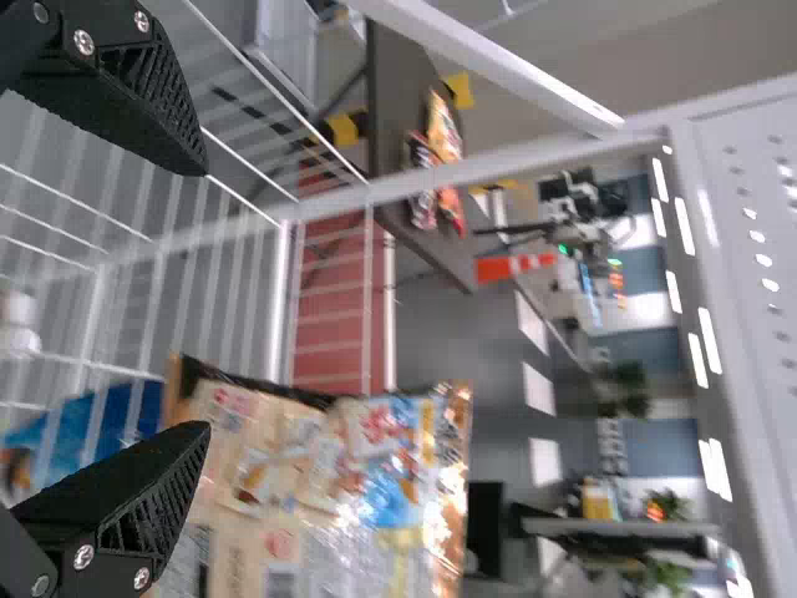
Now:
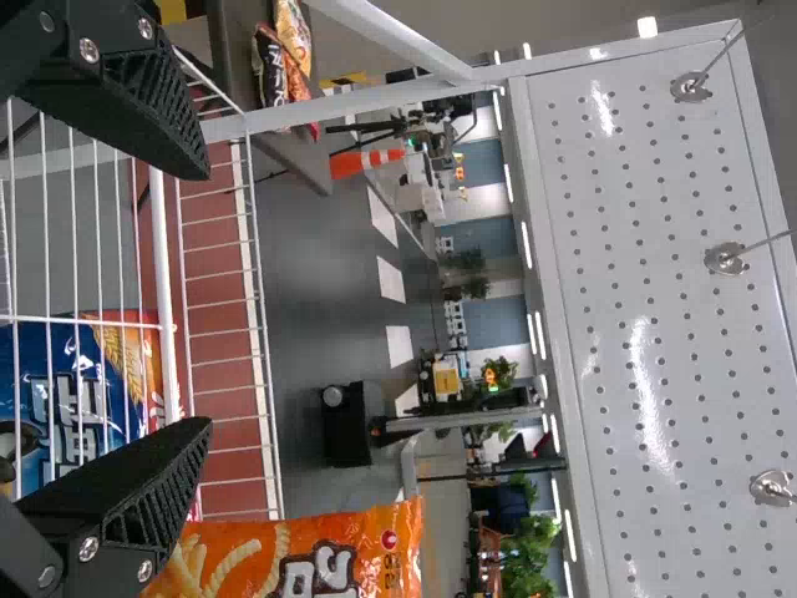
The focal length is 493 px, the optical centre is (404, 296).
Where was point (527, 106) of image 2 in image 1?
[697, 160]
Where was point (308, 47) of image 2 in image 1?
[459, 154]
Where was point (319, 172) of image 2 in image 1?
[462, 268]
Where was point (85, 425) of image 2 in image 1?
hidden
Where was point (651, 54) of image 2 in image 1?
out of view
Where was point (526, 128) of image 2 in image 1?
[694, 180]
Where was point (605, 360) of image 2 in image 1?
out of view
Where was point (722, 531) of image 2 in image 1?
out of view
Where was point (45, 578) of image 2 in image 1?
on the gripper
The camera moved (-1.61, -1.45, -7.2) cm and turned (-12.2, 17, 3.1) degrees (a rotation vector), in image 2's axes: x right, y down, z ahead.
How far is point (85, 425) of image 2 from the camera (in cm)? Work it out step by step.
In image 1: hidden, so can't triangulate
Estimated depth ≈ 39.2 cm
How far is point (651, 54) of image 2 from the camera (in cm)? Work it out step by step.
In image 1: out of view, so can't triangulate
Estimated depth ≈ 40.2 cm
